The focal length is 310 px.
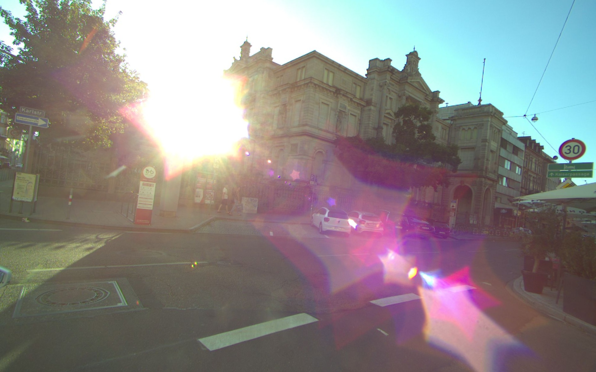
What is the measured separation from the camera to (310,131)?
106 ft

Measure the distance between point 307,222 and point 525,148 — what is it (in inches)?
2237

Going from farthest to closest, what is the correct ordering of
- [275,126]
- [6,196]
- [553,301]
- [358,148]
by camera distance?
[275,126], [358,148], [6,196], [553,301]

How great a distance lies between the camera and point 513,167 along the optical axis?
180 feet

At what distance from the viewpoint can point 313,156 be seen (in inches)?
1291

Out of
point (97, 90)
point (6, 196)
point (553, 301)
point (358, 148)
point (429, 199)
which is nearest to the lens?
point (553, 301)

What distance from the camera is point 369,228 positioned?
727 inches

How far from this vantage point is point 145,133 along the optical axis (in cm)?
6191

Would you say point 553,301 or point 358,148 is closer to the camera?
point 553,301

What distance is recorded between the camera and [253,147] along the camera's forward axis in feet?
123

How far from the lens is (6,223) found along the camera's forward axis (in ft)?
28.0

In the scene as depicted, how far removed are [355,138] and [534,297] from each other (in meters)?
27.6

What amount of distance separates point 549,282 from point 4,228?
15.7 meters

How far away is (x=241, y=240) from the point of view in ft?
36.1

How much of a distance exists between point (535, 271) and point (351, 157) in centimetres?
2414

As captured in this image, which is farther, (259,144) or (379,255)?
(259,144)

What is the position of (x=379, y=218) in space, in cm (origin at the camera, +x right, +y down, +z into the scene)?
(495, 142, 1893)

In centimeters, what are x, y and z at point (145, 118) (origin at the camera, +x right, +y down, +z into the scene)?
(-2657, -1251, 5275)

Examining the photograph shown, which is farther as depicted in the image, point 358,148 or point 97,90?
point 358,148

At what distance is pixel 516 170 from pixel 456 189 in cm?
1285

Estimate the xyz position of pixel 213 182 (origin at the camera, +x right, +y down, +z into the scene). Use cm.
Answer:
(-555, -72, 1975)

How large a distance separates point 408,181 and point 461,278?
19.0 meters

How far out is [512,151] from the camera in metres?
54.0
